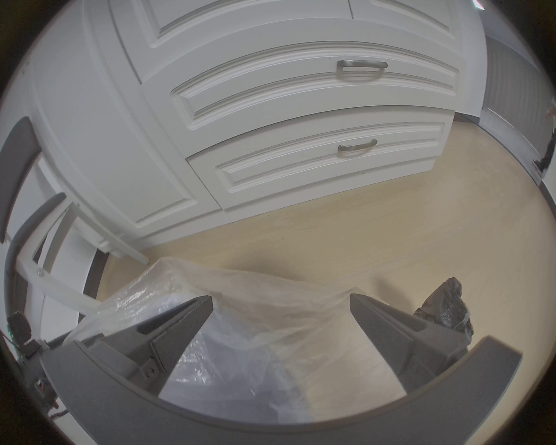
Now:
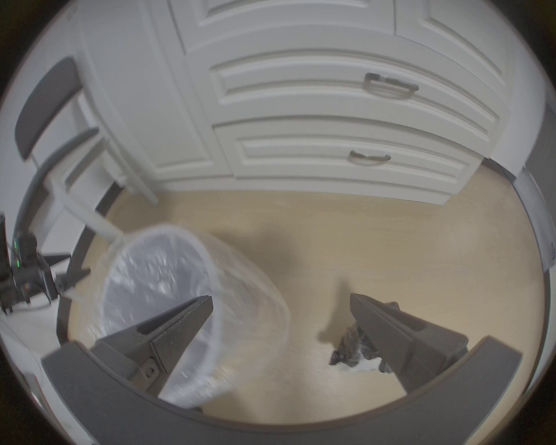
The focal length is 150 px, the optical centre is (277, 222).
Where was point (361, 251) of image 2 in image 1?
[381, 242]
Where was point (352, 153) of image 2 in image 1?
[340, 148]
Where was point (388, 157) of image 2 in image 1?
[375, 141]
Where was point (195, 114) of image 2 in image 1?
[164, 151]
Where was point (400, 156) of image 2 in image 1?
[384, 137]
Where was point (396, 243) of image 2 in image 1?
[409, 221]
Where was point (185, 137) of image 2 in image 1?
[158, 180]
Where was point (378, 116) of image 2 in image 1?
[357, 102]
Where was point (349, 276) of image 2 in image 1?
[381, 272]
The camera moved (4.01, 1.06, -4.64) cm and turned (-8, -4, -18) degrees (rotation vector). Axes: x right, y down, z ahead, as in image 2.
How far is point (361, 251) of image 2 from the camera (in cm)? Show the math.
Match in image 1: (381, 242)
Lens distortion: too large to triangulate
Depth by eye ~ 37.3 cm
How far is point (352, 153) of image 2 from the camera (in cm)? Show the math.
Match in image 1: (340, 148)
Lens distortion: too large to triangulate
Depth by eye ~ 33.3 cm
